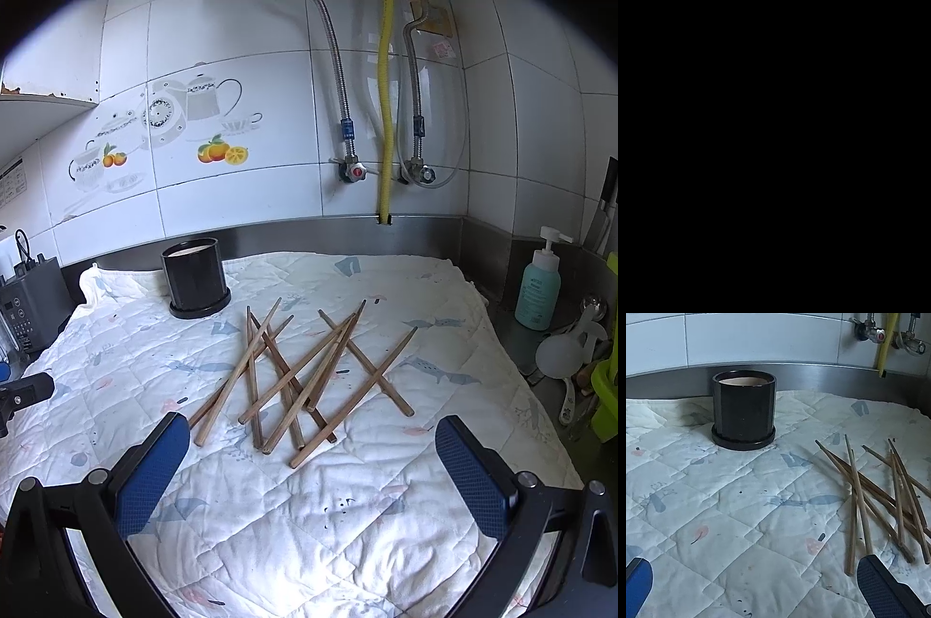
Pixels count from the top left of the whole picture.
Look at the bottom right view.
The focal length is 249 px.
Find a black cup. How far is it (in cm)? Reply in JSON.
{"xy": [744, 409], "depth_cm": 36.7}
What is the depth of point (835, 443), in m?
0.435
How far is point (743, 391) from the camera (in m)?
0.347
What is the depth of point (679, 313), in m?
0.372
